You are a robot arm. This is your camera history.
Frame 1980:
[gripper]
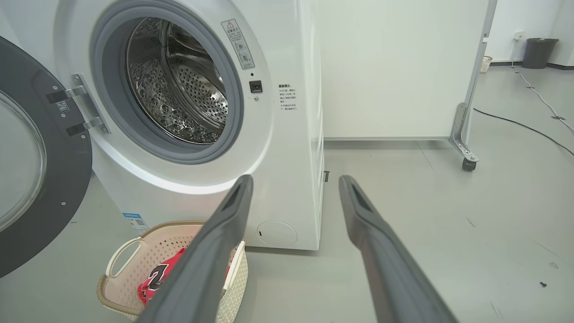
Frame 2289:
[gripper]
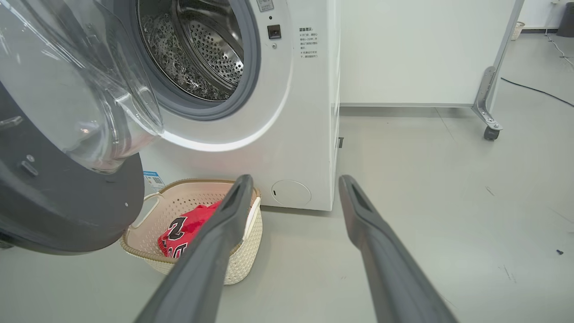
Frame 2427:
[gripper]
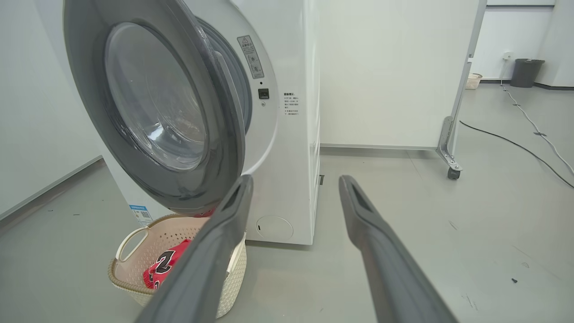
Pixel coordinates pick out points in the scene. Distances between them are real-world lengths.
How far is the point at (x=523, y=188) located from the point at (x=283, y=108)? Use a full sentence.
The segment joining the point at (x=523, y=188) and the point at (x=283, y=108) has a length of 102.6 cm.
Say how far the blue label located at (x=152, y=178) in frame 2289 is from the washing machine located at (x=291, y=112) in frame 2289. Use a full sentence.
The real-world distance between the blue label located at (x=152, y=178) in frame 2289 and the washing machine located at (x=291, y=112) in frame 2289 is approximately 50.3 cm.
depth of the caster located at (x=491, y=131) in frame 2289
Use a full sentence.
The range from the camera to the caster located at (x=491, y=131) in frame 2289 is 78.0 cm.
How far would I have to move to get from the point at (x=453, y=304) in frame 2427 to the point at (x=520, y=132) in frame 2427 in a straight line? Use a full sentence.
Taking depth into account, the point at (x=453, y=304) in frame 2427 and the point at (x=520, y=132) in frame 2427 are 137.1 cm apart.
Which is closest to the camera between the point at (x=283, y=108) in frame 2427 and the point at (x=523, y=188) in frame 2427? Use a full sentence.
Of the point at (x=283, y=108) in frame 2427 and the point at (x=523, y=188) in frame 2427, nearest the camera position is the point at (x=283, y=108) in frame 2427.
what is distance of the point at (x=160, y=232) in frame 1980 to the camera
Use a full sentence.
Along the camera's viewing axis, the point at (x=160, y=232) in frame 1980 is 57.2 cm out.
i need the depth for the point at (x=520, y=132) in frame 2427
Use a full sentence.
The point at (x=520, y=132) in frame 2427 has a depth from the camera of 124.1 cm.
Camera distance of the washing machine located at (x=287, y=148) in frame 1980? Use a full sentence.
The washing machine located at (x=287, y=148) in frame 1980 lies at roughly 43.7 cm from the camera.
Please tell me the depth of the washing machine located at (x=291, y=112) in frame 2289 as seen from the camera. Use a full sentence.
The depth at the washing machine located at (x=291, y=112) in frame 2289 is 44.1 cm.
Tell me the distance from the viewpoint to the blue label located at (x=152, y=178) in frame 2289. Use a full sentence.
From the lens, the blue label located at (x=152, y=178) in frame 2289 is about 67.5 cm away.
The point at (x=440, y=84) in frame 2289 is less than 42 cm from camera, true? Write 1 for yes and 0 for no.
0
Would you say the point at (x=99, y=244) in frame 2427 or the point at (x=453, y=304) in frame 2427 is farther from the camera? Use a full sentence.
Seen from the camera, of the point at (x=99, y=244) in frame 2427 and the point at (x=453, y=304) in frame 2427 the further one is the point at (x=99, y=244) in frame 2427.
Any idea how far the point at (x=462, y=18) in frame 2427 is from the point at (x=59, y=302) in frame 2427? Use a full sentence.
A straight line from the point at (x=462, y=18) in frame 2427 to the point at (x=59, y=302) in frame 2427 would be 161.8 cm long.
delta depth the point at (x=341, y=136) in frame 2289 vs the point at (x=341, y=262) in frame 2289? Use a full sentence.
The camera's distance to the point at (x=341, y=136) in frame 2289 is greater than its distance to the point at (x=341, y=262) in frame 2289 by 43.0 cm.
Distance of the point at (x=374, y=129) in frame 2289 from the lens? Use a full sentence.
In camera coordinates, the point at (x=374, y=129) in frame 2289 has a depth of 95.9 cm.
